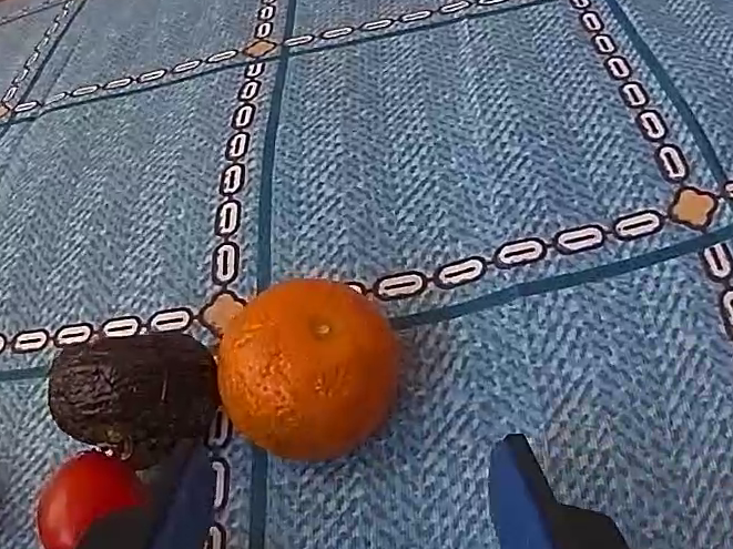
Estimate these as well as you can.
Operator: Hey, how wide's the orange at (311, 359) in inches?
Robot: 1.4 in
